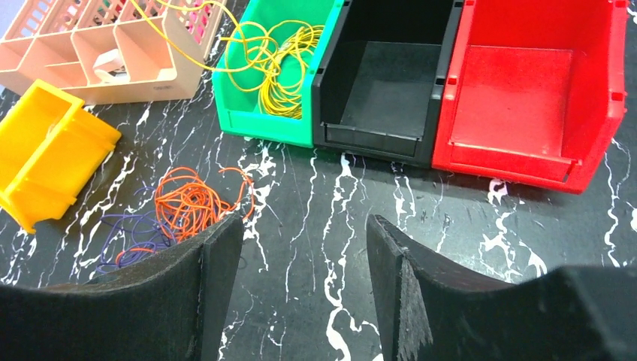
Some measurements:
**Question:** Imagine someone sliding the green plastic bin near x=244, y=122 over to the black plastic bin near x=381, y=74. Right or left, in the image?
**Answer:** right

**Question:** To reach the black plastic bin near x=381, y=74, does the yellow bin near x=58, y=142 need to go left or right, judging by the image?
**Answer:** right

**Question:** Which vertical direction in the image is the yellow bin near x=58, y=142 from the black plastic bin near x=381, y=74? Answer up or down.
**Answer:** down

